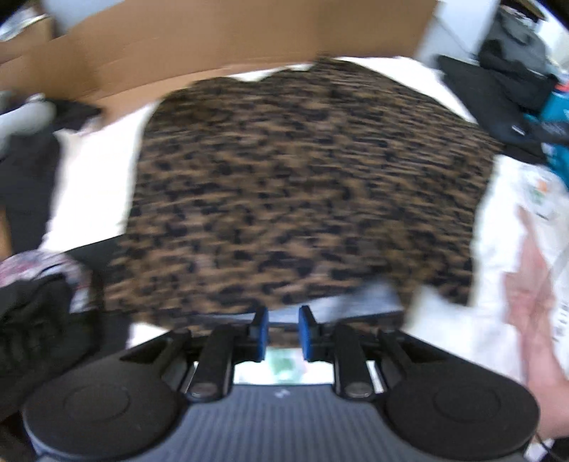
Of the spot at pixel (473, 270) and the cardboard sheet at (199, 46), the lower depth value goes to the spot at pixel (473, 270).
Of the spot at pixel (357, 350) and the leopard-print garment at (306, 185), the lower depth value goes to the spot at pixel (357, 350).
Of the spot at pixel (261, 37) and the printed white cloth at (499, 219), the lower depth value goes to the printed white cloth at (499, 219).
Of the spot at pixel (306, 345) and the white bedding at (89, 185), the lower depth value goes to the spot at pixel (306, 345).
Of the spot at pixel (280, 123) and the spot at pixel (161, 312), the lower depth value goes to the spot at pixel (161, 312).
